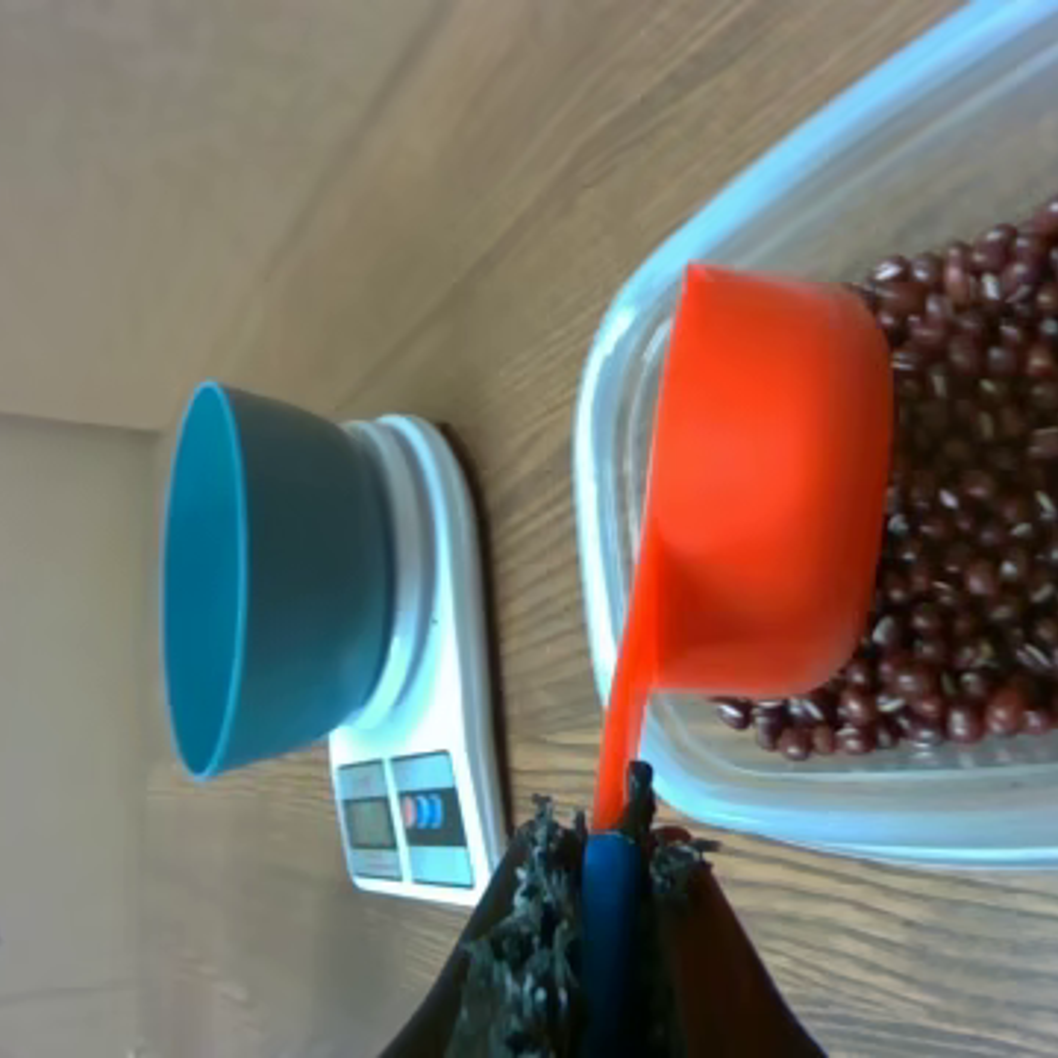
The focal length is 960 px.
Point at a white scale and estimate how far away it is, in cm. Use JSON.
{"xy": [415, 750], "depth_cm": 40.9}
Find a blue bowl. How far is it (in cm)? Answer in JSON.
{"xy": [277, 553], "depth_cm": 34.4}
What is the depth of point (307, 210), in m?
0.66
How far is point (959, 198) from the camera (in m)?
0.17
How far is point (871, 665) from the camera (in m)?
0.19
